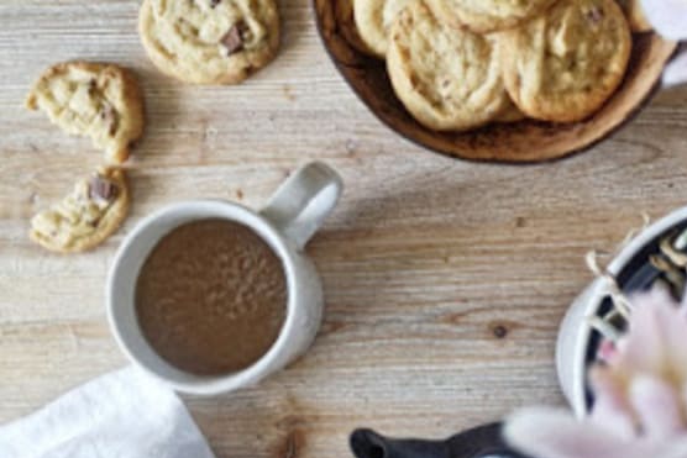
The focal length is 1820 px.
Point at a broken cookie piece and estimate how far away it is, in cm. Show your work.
Position in the image: (93, 104)
Edges: (40, 77), (142, 130)
Apparent size = √((142 − 40)² + (130 − 77)²) = 115 px
True size ≈ 5.6 cm
Depth = focal length × true size / apparent size = 1820 × 5.6 / 115 = 88.6 cm
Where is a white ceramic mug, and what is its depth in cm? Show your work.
Position in the image: (284, 242)
Edges: (124, 351), (341, 190)
Apparent size = √((341 − 124)² + (351 − 190)²) = 270 px
True size ≈ 12.4 cm
Depth = focal length × true size / apparent size = 1820 × 12.4 / 270 = 83.6 cm
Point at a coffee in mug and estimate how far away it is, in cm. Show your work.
Position in the image: (211, 296)
Edges: (194, 373), (227, 220)
Apparent size = √((227 − 194)² + (373 − 220)²) = 157 px
True size ≈ 7.4 cm
Depth = focal length × true size / apparent size = 1820 × 7.4 / 157 = 85.8 cm
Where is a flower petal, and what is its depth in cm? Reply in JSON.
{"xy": [567, 441], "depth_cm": 44.6}
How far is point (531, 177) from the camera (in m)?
0.873
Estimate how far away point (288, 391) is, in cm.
89.0
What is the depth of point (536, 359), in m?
0.880
